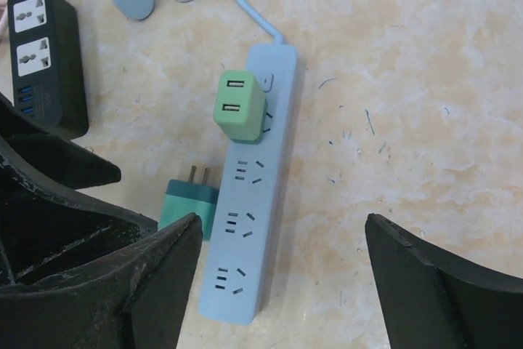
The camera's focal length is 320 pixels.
If the items were numbered upward starting from the bottom of the picture, which of the light green plug @ x=239, y=112 or the teal two-prong plug @ x=190, y=198 gets the larger number? the light green plug
If a wipe transition reveals the image starting from the right edge, is the gripper revealed before or after the teal two-prong plug @ x=190, y=198? before
